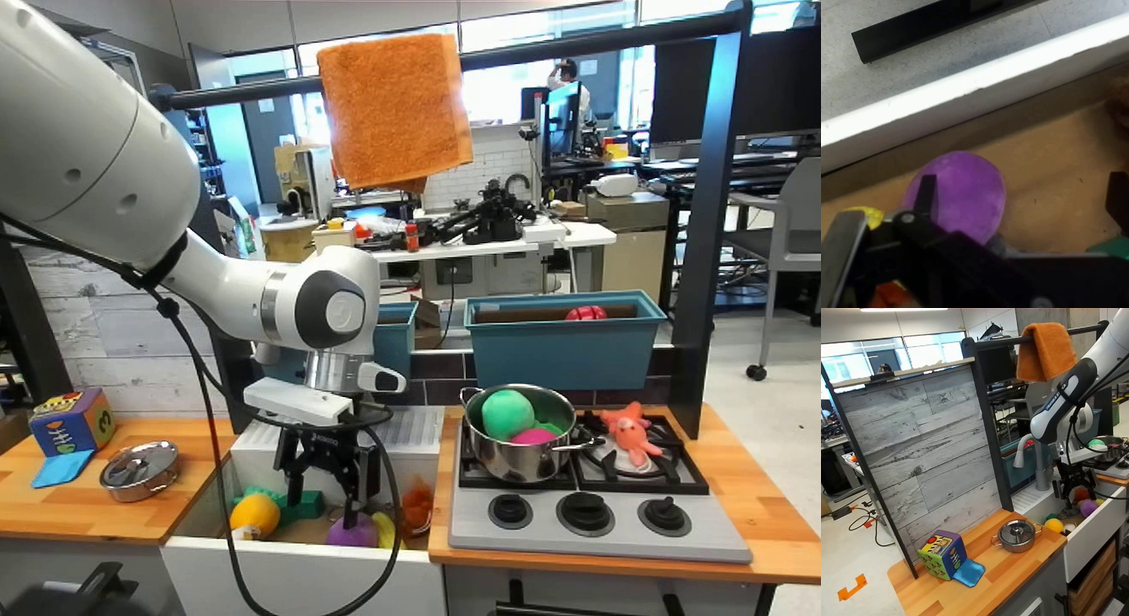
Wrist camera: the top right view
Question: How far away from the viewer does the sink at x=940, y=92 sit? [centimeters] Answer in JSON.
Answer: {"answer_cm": 15.2}

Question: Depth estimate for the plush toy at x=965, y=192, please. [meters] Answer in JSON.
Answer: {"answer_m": 0.166}

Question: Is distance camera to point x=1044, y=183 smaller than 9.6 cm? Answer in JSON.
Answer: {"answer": false}

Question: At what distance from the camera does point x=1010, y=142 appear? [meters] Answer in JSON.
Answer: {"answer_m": 0.223}

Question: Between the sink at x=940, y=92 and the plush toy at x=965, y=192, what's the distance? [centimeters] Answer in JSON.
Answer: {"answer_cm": 5.4}

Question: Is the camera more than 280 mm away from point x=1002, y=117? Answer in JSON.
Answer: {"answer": false}

